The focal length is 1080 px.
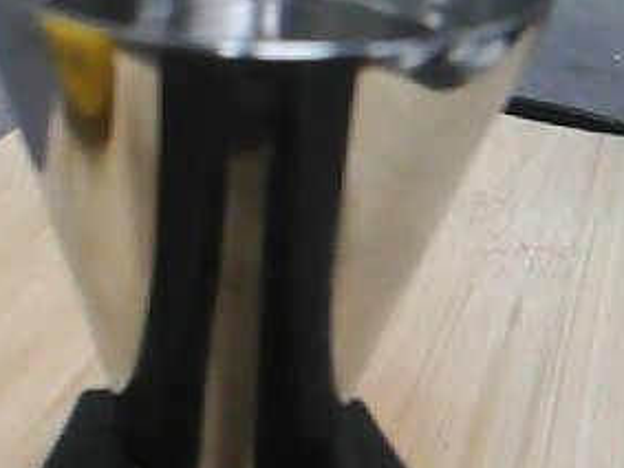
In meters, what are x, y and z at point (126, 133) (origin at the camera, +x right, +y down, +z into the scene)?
(-0.012, -0.006, 0.068)

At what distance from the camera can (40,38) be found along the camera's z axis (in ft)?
0.219

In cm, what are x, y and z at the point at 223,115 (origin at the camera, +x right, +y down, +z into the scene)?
(-0.5, -0.7, 6.6)

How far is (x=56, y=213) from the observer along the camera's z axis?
8.1 centimetres

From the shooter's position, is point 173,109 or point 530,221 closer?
point 173,109

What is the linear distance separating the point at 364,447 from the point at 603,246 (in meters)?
0.203

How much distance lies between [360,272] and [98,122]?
22 millimetres

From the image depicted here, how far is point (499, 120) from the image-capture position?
1.136ft

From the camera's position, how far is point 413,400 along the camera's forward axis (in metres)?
0.224

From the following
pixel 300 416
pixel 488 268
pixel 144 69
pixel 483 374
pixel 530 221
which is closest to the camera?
pixel 144 69

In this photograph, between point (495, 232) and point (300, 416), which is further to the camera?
point (495, 232)

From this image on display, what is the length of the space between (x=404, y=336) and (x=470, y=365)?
0.016m

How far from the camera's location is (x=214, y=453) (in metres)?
0.090

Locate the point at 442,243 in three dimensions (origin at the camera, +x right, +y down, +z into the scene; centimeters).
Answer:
(3.3, 0.2, 27.8)

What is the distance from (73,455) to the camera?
91 mm

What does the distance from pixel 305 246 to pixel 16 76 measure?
2.3 cm

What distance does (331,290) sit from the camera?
0.079 meters

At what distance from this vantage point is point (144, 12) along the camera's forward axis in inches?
3.91

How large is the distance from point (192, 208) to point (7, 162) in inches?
9.18

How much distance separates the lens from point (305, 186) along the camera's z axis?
70 millimetres

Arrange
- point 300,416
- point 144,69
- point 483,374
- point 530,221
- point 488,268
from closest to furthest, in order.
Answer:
point 144,69 < point 300,416 < point 483,374 < point 488,268 < point 530,221

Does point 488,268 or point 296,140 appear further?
point 488,268

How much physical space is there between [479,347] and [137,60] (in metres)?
0.188
